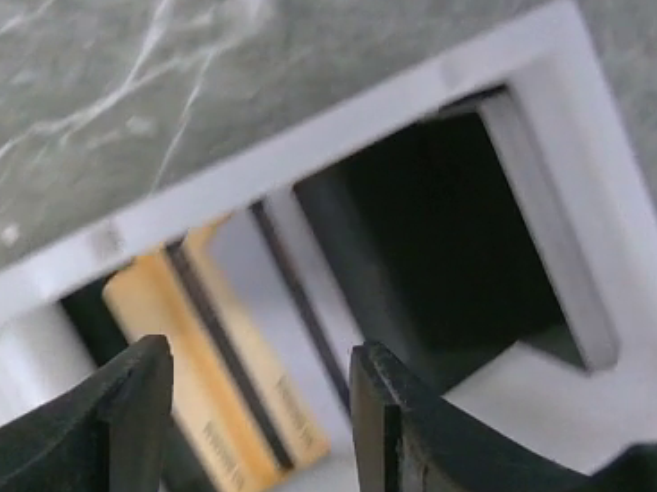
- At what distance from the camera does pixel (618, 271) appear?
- 0.191 meters
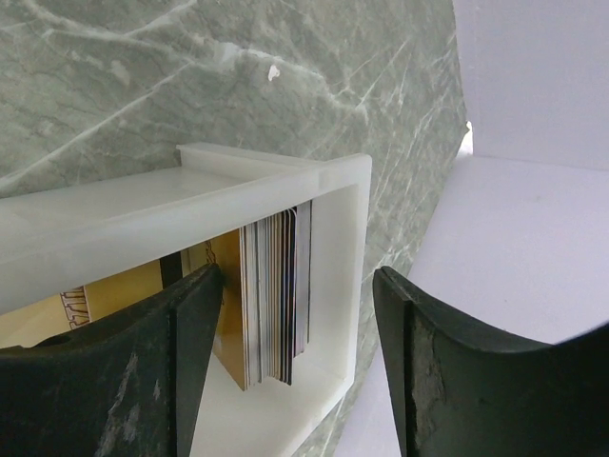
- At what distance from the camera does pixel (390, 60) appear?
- 0.310 meters
